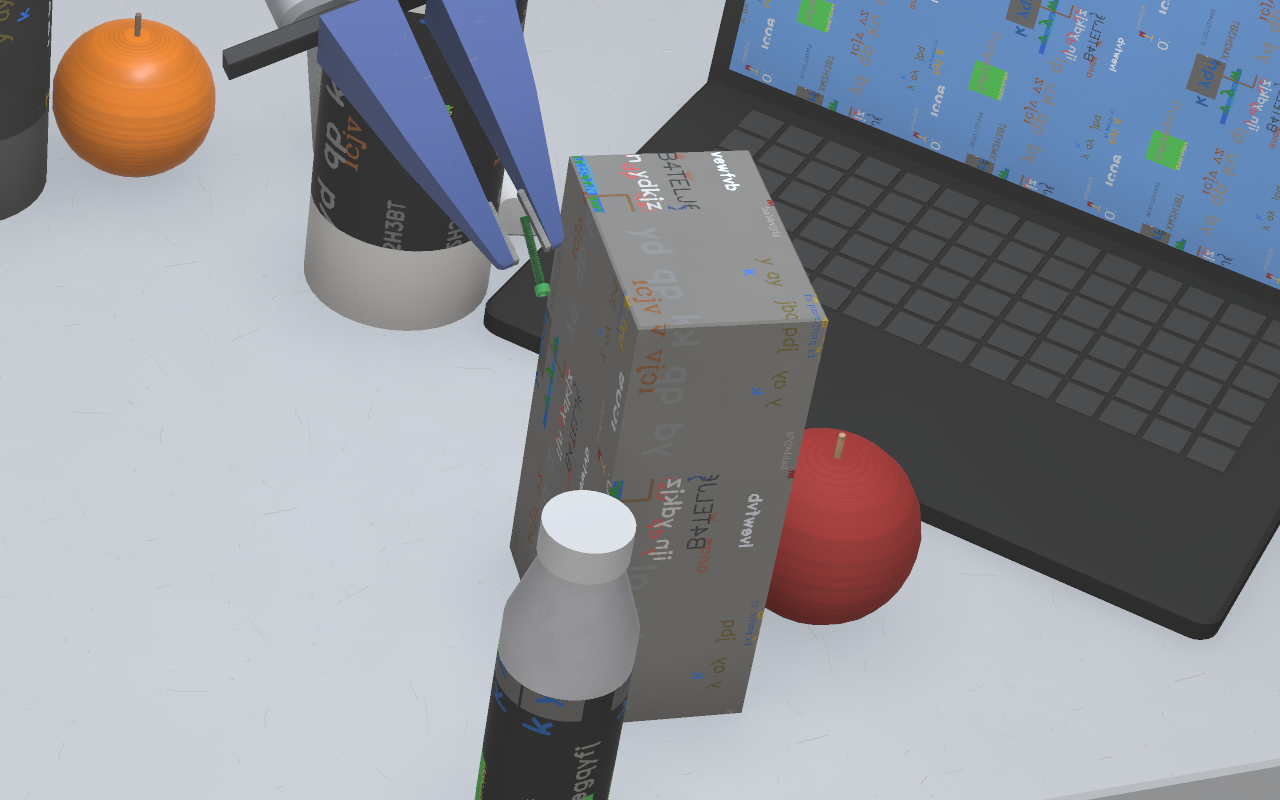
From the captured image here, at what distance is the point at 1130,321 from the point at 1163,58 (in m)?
0.11

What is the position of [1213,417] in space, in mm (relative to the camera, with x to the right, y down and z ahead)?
(232, 7, 1324)

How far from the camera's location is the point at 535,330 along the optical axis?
4.296ft

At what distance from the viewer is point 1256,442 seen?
1317mm

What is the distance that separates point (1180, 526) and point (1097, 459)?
0.05 m

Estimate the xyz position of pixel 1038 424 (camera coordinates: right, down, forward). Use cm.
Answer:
(15.9, 1.0, 130.6)

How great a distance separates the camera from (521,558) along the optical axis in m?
1.21

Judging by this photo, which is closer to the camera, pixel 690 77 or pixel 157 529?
pixel 157 529

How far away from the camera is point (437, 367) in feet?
4.27

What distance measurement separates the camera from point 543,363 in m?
1.16

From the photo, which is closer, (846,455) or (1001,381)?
(846,455)

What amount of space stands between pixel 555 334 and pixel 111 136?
0.920 ft

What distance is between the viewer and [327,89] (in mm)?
1270

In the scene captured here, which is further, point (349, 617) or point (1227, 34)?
point (1227, 34)

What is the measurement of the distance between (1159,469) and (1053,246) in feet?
0.48

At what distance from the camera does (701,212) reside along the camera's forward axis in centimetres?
109.5

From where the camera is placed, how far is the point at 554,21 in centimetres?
151.0
